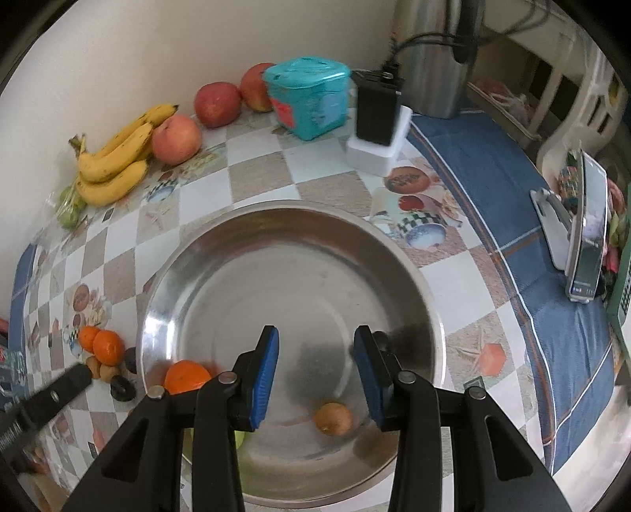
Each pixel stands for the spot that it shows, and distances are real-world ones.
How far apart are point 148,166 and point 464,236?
1.389ft

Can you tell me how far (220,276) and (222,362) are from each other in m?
0.074

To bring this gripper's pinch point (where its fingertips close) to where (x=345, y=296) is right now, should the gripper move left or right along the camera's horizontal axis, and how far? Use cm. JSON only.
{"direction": "right", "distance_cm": 2.3}

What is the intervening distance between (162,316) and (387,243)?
0.621 ft

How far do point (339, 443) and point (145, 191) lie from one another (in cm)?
36.1

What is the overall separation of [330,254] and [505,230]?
189mm

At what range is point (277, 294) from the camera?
19.3 cm

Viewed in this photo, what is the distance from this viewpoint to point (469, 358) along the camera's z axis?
157mm

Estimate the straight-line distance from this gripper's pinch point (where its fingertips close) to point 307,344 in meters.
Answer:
0.051

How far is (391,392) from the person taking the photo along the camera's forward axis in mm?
70

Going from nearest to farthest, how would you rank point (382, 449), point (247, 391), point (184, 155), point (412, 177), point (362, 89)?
1. point (247, 391)
2. point (382, 449)
3. point (362, 89)
4. point (412, 177)
5. point (184, 155)

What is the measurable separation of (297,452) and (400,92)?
0.965ft

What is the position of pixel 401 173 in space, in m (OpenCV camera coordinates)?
(0.091, -0.102, 0.228)

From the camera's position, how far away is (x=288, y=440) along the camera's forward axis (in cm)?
14.9

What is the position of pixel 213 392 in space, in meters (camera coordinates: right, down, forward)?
(-0.033, 0.040, 0.068)

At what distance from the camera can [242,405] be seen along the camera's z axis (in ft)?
0.217

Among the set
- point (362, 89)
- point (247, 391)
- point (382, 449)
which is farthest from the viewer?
point (362, 89)

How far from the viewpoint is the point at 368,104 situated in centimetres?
16.7

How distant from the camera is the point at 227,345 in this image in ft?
0.593

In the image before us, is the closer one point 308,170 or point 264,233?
point 264,233

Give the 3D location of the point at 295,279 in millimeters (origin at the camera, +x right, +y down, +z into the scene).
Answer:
(-15, 7, 195)

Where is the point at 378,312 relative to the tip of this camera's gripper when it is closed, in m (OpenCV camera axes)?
(0.047, -0.005, 0.048)

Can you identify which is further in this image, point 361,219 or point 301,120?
point 301,120

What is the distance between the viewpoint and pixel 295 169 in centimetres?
24.0

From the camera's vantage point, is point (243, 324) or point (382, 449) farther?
point (243, 324)

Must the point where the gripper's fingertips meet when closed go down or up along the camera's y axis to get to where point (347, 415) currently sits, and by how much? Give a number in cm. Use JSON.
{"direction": "down", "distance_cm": 5.9}

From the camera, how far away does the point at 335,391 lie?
0.162 meters
